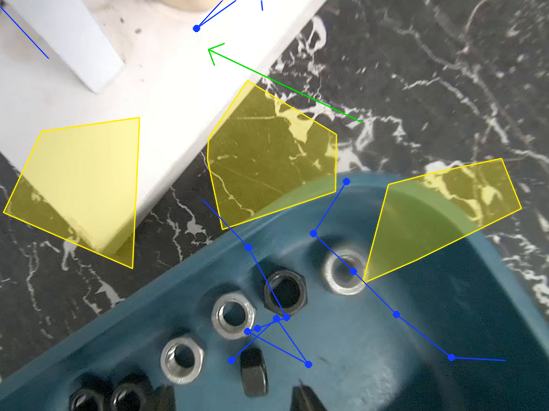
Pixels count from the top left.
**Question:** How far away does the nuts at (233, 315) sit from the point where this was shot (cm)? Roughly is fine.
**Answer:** 16 cm.

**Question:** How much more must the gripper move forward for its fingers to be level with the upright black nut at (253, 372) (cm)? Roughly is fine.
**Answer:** Still 4 cm.

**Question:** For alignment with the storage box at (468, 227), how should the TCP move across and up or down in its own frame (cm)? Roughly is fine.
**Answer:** Approximately 8 cm to the right and 5 cm up.

